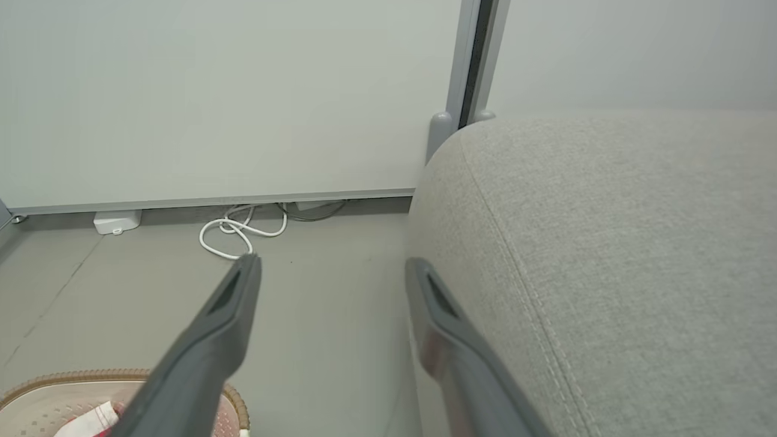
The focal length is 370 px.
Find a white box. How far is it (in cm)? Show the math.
Location: (116, 222)
Endpoints: (94, 224), (139, 221)
Span in the image = √((139 − 94)² + (224 − 221)²) = 45 px
True span ≈ 9.7 cm
Depth = focal length × true span ÷ span in the image = 370 × 9.7 ÷ 45 = 79.8 cm
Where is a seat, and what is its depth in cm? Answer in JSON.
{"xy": [647, 282], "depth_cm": 19.5}
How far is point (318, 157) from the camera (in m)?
0.722
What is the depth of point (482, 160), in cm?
33.8
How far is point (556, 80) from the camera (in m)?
0.625
